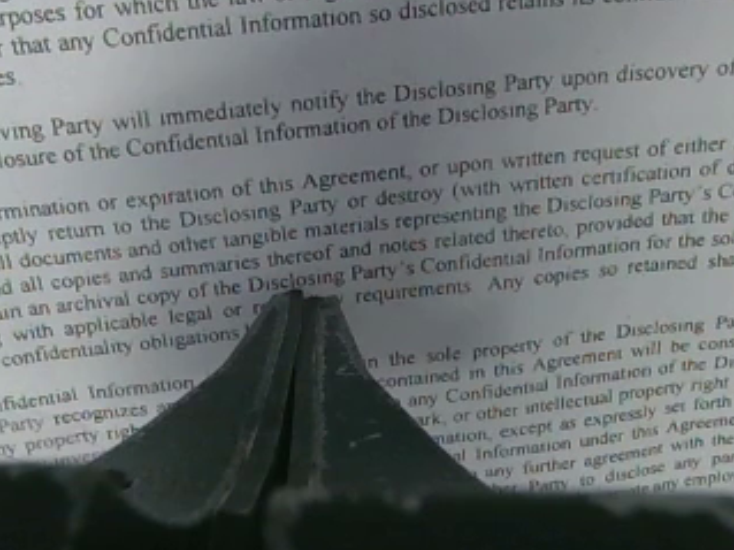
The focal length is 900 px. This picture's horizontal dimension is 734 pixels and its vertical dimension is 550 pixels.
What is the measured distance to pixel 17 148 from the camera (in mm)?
133

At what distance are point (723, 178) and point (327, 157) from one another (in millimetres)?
66

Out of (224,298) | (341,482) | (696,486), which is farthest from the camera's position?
(696,486)

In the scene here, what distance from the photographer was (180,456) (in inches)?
3.23

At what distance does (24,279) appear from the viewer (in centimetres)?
14.3

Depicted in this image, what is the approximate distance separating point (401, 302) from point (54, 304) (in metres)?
0.057

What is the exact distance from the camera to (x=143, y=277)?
145 mm

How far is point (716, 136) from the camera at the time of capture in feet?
0.479

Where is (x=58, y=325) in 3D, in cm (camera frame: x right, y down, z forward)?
(-5.1, 0.8, 14.7)

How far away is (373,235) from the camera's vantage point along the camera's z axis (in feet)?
0.482

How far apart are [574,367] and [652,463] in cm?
2.9

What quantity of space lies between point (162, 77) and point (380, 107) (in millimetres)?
33

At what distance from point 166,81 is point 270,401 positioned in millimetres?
57

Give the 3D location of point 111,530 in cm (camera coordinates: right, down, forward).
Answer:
(-1.1, 1.1, 3.9)

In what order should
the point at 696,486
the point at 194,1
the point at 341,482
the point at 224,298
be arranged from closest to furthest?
the point at 341,482 → the point at 194,1 → the point at 224,298 → the point at 696,486

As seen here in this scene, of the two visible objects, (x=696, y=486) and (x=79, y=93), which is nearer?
(x=79, y=93)

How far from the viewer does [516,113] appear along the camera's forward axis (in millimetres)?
140

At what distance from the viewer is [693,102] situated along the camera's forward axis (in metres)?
0.143

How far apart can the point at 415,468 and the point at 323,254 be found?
7.1 cm

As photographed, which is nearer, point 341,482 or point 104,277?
point 341,482

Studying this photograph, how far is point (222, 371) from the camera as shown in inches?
4.23

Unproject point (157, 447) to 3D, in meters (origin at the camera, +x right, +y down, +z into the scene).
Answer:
(-0.020, 0.016, 0.085)

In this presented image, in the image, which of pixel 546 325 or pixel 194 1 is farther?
pixel 546 325
